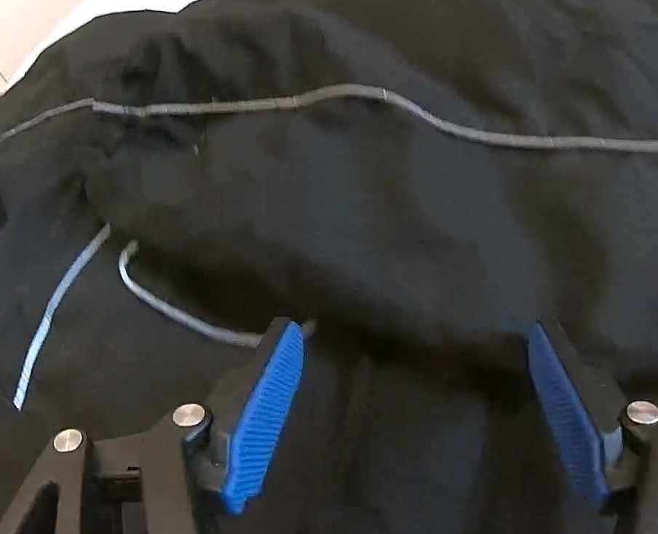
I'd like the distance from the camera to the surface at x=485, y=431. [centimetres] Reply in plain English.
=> About 12.0 cm.
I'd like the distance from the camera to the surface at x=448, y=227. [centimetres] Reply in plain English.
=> About 13.9 cm.
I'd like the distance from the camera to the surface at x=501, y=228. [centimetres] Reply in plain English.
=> About 13.4 cm.
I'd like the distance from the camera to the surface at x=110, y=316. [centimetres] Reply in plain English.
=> About 18.1 cm.
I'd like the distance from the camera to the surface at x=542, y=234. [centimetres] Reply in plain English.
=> About 12.9 cm.
